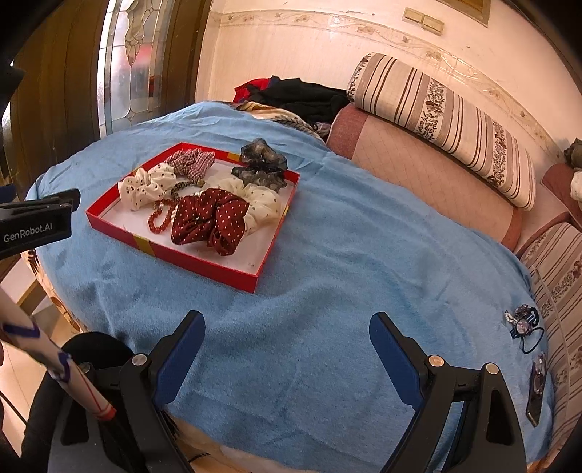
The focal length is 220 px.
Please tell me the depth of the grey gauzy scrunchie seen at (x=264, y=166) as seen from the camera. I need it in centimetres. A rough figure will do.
It's roughly 36 cm from the lens.
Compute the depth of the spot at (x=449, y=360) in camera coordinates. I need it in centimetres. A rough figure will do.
22 cm from the camera.
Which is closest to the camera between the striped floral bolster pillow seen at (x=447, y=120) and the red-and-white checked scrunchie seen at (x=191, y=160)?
Closer: the red-and-white checked scrunchie
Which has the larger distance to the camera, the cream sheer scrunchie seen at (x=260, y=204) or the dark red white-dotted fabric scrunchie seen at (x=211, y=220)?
It's the cream sheer scrunchie.
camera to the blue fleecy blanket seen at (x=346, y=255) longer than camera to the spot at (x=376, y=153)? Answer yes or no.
No.
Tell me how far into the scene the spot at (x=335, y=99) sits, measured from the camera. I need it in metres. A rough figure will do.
Looks like 0.68 m.
